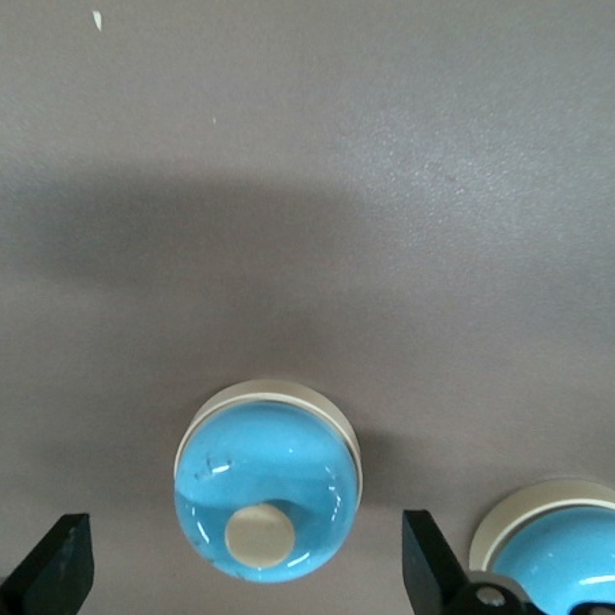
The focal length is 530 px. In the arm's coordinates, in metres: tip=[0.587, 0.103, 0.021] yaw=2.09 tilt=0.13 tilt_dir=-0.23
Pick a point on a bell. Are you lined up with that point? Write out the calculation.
Bell: at (266, 498)
Going straight down, the gripper lands at: (246, 521)
Gap right in the image ≈ 0.007 m
Gap up in the image ≈ 0.014 m
Image right, in the arm's axes = (cos(yaw), sin(yaw)) = (cos(2.09), sin(2.09)) = (-0.496, 0.868)
Image up, in the arm's axes = (-sin(yaw), cos(yaw)) = (-0.868, -0.496)
Move = gap right × image right + gap up × image up = 0.007 × (-0.496, 0.868) + 0.014 × (-0.868, -0.496) = (-0.016, -0.001) m
Target = tip + move = (0.587, 0.103) + (-0.016, -0.001) = (0.571, 0.102) m
Length of the move = √((-0.016)² + (-0.001)²) = 0.016 m
Lined up (within 0.02 m)? 0.016 < 0.02, so yes
